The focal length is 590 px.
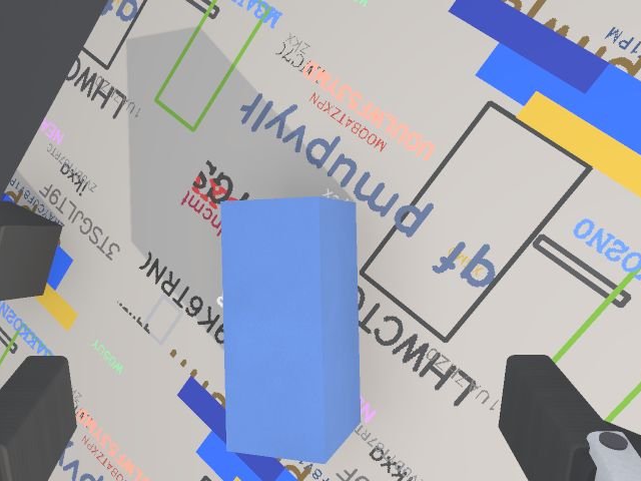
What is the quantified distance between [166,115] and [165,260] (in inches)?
2.85

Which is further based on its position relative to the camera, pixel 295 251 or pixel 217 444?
pixel 217 444

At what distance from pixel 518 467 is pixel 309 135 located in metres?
0.16

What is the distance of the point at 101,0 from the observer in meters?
1.34

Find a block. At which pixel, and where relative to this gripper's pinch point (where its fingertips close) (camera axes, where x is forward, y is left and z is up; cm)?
[290, 326], offset (7.5, 0.3, 0.5)

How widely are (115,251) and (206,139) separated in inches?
3.05

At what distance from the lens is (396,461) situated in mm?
256

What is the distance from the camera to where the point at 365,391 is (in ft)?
0.85

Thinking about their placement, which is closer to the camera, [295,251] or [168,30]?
[295,251]

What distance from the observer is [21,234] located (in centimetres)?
28.6

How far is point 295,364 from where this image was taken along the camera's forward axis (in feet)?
0.71

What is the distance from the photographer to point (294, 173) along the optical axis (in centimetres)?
26.9

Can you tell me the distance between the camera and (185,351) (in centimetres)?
28.9

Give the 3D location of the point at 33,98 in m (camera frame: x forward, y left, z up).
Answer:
(1.408, 0.708, 0.350)

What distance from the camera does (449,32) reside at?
0.808 ft

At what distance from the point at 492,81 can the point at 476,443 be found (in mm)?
147

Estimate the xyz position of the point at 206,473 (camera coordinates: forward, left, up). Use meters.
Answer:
(0.286, 0.056, -0.114)
